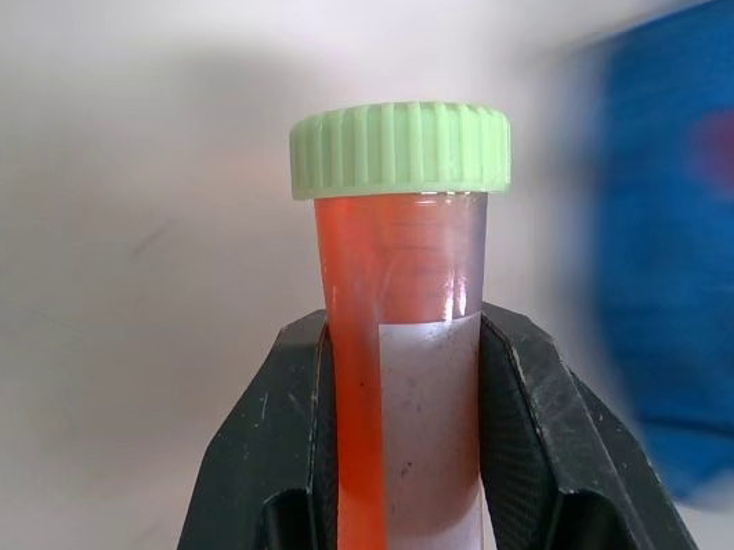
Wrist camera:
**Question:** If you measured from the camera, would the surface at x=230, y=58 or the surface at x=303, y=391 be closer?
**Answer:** surface at x=303, y=391

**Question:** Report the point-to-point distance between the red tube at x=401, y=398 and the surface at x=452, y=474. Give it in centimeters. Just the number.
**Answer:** 1.5

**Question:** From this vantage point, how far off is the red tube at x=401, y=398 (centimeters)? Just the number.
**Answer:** 7.8

